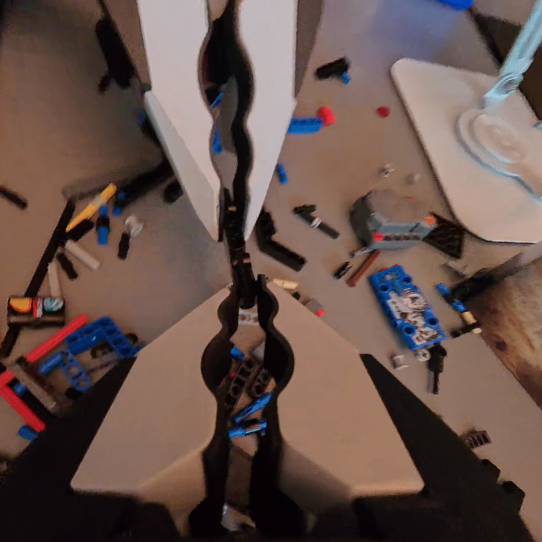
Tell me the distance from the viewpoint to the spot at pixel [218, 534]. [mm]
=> The spot at pixel [218, 534] is at a depth of 141 millimeters.
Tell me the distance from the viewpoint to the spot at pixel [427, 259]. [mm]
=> The spot at pixel [427, 259] is at a depth of 279 millimeters.
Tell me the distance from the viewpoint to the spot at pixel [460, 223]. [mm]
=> The spot at pixel [460, 223] is at a depth of 313 millimeters.
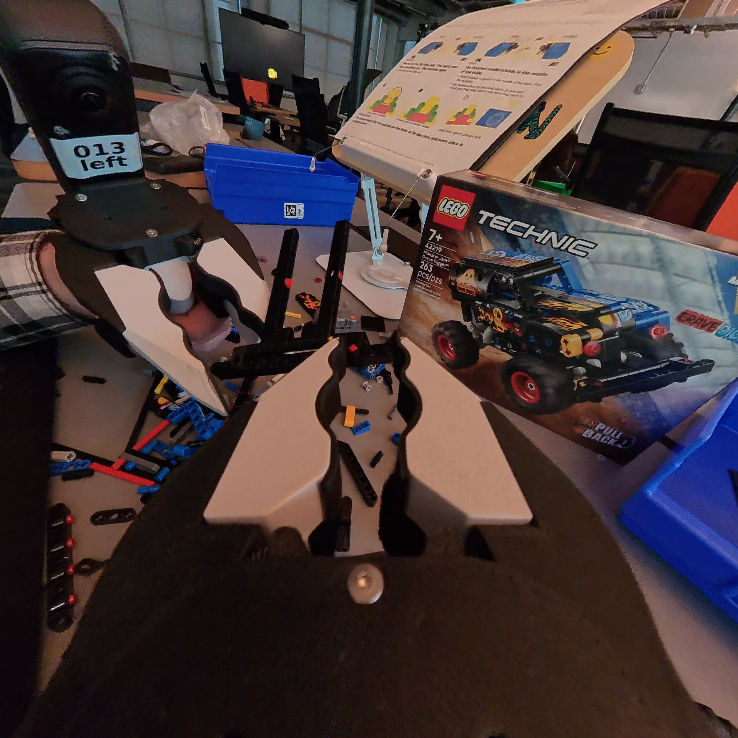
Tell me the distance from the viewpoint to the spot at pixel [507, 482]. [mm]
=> The spot at pixel [507, 482] is at a depth of 70 millimeters.
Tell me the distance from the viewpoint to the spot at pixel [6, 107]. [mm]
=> The spot at pixel [6, 107] is at a depth of 1594 millimeters.
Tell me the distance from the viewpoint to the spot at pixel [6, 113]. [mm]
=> The spot at pixel [6, 113] is at a depth of 1600 millimeters.
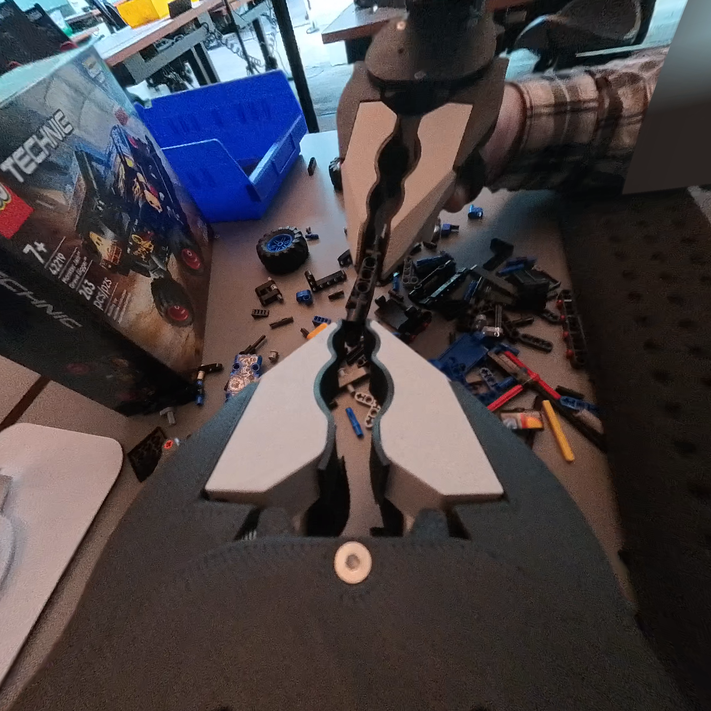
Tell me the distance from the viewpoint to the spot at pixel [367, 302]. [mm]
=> The spot at pixel [367, 302] is at a depth of 137 millimeters.
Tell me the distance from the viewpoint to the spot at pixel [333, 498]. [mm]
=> The spot at pixel [333, 498] is at a depth of 194 millimeters.
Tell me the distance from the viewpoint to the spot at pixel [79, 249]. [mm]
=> The spot at pixel [79, 249] is at a depth of 190 millimeters.
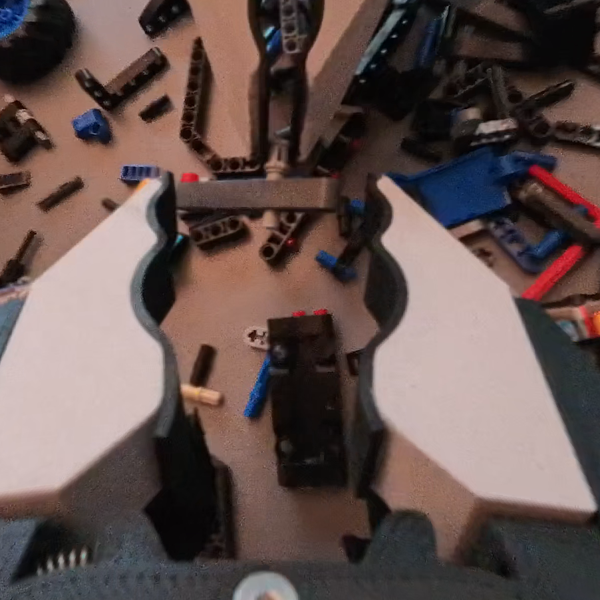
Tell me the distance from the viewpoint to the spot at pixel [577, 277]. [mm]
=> The spot at pixel [577, 277] is at a depth of 191 millimeters.
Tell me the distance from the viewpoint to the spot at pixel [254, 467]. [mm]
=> The spot at pixel [254, 467] is at a depth of 201 millimeters.
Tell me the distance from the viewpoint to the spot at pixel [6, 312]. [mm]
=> The spot at pixel [6, 312] is at a depth of 87 millimeters.
